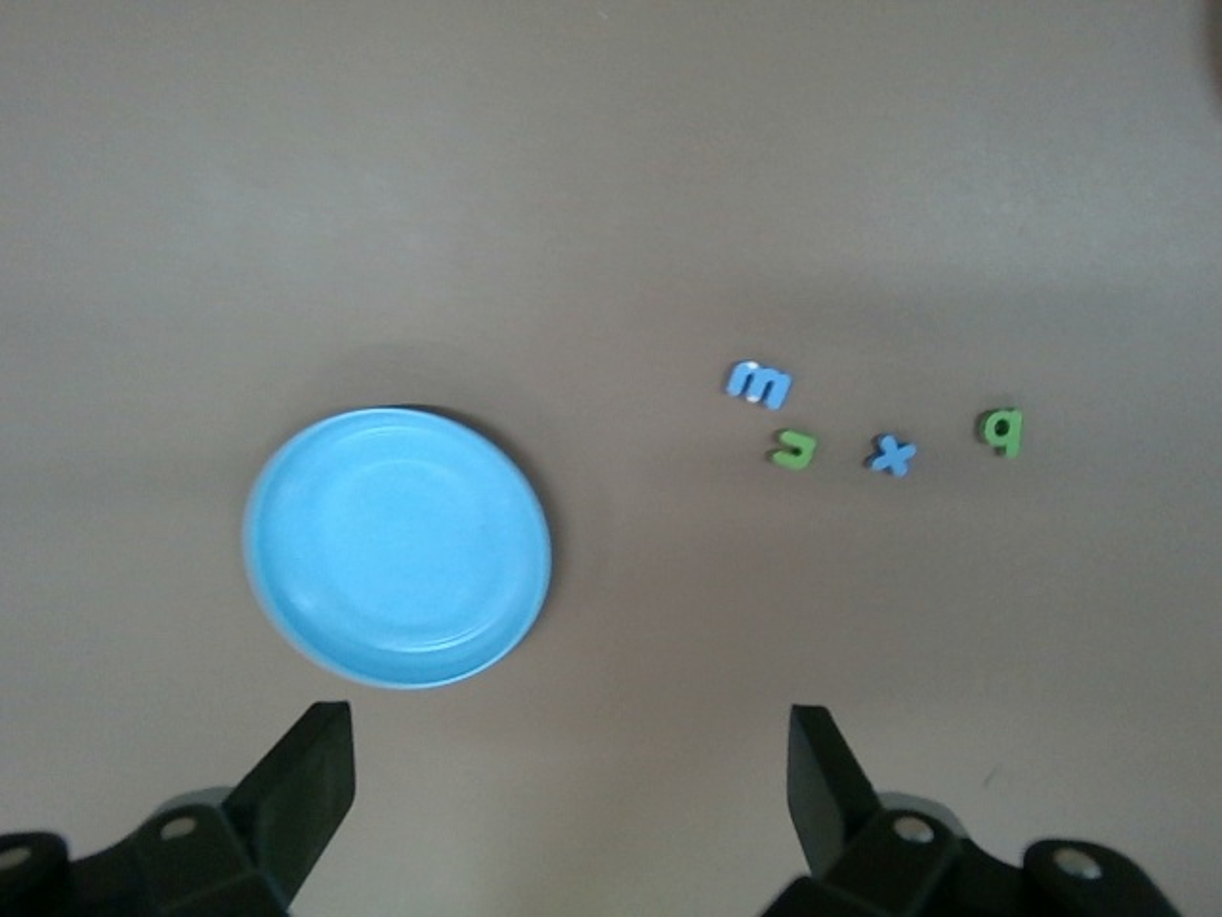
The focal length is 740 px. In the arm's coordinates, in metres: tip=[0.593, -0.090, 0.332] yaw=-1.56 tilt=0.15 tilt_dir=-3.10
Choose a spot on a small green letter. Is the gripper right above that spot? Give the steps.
Small green letter: pixel (799, 453)
Spot straight below the gripper: (598, 442)
Offset right in the image: about 0.133 m
Offset up in the image: about -0.008 m
Image right, in the arm's axes = (cos(yaw), sin(yaw)) = (cos(-1.56), sin(-1.56)) = (0.011, -1.000)
Image up, in the arm's axes = (-sin(yaw), cos(yaw)) = (1.000, 0.011)
Move = offset right * image right + offset up * image up = 0.133 * (0.011, -1.000) + (-0.008) * (1.000, 0.011) = (-0.007, -0.133) m
Target = tip + move = (0.593, -0.090) + (-0.007, -0.133) = (0.586, -0.223) m
Length of the move = sqrt((-0.007)^2 + (-0.133)^2) = 0.133 m
Lined up (within 0.02 m)? 0.133 >= 0.02, so no
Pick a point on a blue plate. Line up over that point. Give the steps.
Blue plate: pixel (396, 533)
Spot straight below the gripper: (598, 442)
Offset right in the image: about -0.140 m
Offset up in the image: about -0.060 m
Image right, in the arm's axes = (cos(yaw), sin(yaw)) = (cos(-1.56), sin(-1.56)) = (0.011, -1.000)
Image up, in the arm's axes = (-sin(yaw), cos(yaw)) = (1.000, 0.011)
Move = offset right * image right + offset up * image up = -0.140 * (0.011, -1.000) + (-0.060) * (1.000, 0.011) = (-0.062, 0.139) m
Target = tip + move = (0.593, -0.090) + (-0.062, 0.139) = (0.531, 0.049) m
Length of the move = sqrt((-0.062)^2 + 0.139^2) = 0.152 m
Lined up before the move (within 0.02 m)? 0.152 >= 0.02, so no
